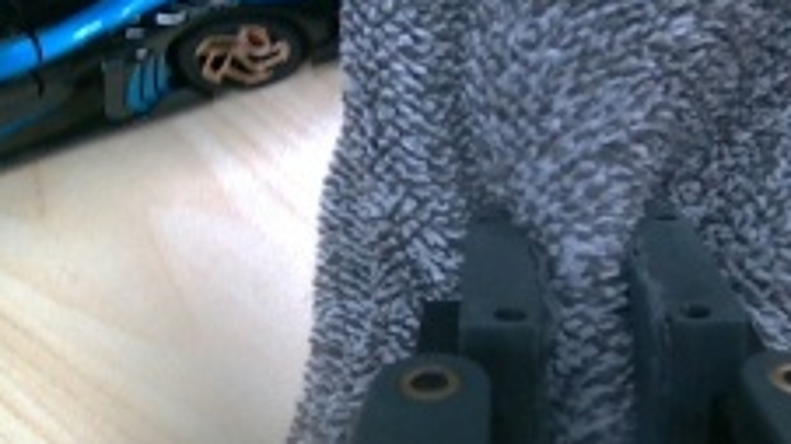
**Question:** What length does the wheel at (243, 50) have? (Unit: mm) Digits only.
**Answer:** 22

